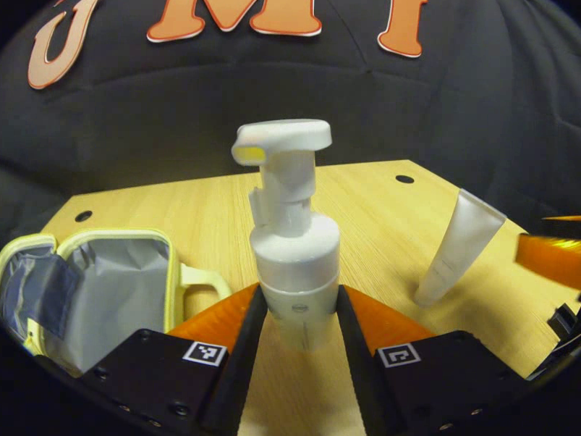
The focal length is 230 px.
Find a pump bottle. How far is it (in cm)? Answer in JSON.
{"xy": [294, 247], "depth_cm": 10.1}
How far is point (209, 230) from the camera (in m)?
0.401
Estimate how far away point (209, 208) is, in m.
0.461
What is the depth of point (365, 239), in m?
0.381
